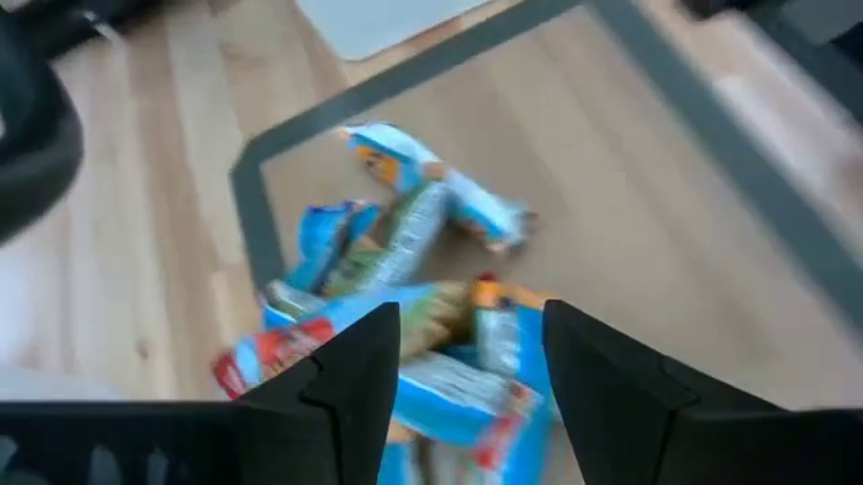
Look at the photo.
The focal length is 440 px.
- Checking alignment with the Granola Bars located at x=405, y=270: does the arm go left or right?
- Left, that's it.
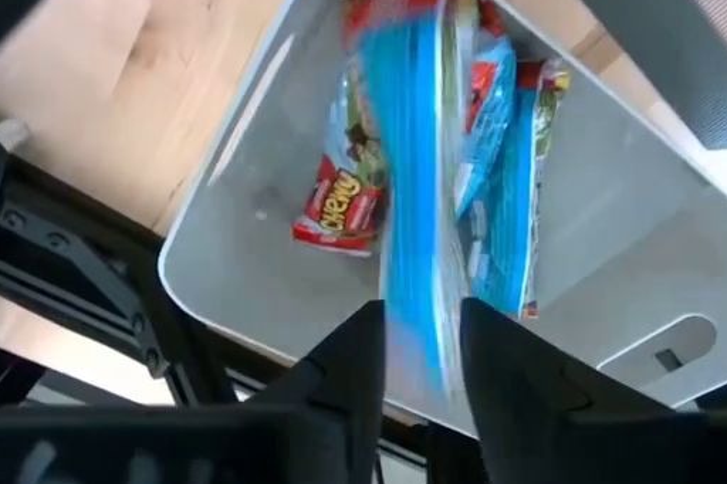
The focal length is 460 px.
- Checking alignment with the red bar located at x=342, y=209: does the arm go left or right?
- Left, that's it.
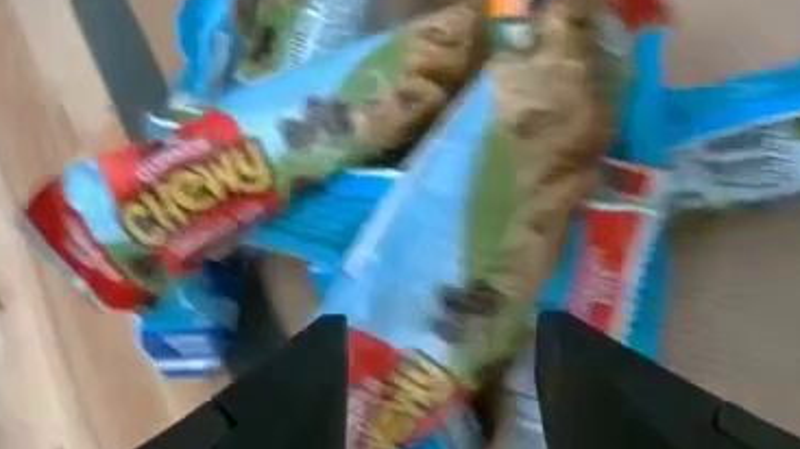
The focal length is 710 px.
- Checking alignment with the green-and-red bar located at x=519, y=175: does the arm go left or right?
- Right, that's it.
